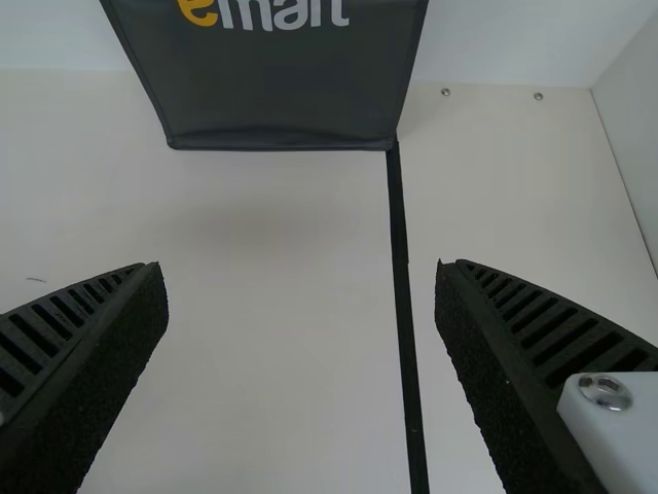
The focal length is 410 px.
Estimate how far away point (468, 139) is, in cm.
55.3
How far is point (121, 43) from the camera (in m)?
0.390
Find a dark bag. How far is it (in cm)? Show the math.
Position in the image: (239, 74)
Opposite edges: (138, 75), (409, 75)
Size in pixels = 409 - 138 = 271 px
Actual size ≈ 28.8 cm
Depth = focal length · actual size / size in pixels = 410 · 28.8 / 271 = 43.6 cm
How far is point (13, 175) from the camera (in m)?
0.496
